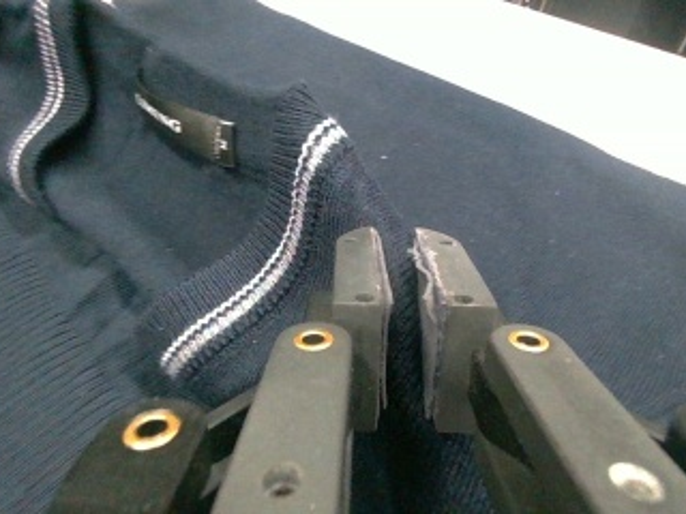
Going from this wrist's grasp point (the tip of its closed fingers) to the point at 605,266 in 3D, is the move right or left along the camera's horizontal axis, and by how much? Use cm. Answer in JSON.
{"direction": "right", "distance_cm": 9.8}

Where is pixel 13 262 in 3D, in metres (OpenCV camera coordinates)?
(-0.129, 0.002, 0.186)

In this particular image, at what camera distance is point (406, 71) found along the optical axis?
0.999 ft

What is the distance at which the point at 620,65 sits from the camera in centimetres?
35.6

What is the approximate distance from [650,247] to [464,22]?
29.3cm

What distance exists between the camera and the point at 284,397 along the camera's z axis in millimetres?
61

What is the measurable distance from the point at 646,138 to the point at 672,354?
7.01 inches

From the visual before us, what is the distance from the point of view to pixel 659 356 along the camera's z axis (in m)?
0.16

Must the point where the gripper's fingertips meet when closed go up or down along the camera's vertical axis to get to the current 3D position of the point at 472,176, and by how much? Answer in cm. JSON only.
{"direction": "up", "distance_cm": 4.7}

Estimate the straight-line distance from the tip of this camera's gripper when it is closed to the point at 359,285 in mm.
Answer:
29

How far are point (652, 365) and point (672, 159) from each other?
167mm

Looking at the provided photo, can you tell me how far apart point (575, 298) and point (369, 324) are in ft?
0.44

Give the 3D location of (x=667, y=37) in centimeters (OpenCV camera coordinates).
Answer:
(98.5, -66.7, 137.1)

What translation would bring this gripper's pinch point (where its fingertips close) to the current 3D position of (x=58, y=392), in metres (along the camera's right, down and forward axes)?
(-0.097, 0.034, 0.029)

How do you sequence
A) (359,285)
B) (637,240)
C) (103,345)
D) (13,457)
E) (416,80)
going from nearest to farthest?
(359,285) → (13,457) → (103,345) → (637,240) → (416,80)

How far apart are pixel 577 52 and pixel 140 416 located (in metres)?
0.42

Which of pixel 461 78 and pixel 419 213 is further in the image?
pixel 461 78

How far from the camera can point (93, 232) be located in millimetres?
190

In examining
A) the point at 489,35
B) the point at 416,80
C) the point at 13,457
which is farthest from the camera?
the point at 489,35

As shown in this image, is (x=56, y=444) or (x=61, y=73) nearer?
(x=56, y=444)

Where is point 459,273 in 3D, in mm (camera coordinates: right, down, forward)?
(23, 3, 92)

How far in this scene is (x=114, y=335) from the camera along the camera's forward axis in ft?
0.54

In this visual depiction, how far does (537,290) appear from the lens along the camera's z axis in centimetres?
18.6

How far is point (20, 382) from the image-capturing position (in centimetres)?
14.4

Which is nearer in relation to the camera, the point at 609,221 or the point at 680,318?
the point at 680,318

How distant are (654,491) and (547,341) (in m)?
0.03

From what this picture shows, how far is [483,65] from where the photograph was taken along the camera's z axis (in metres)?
0.35
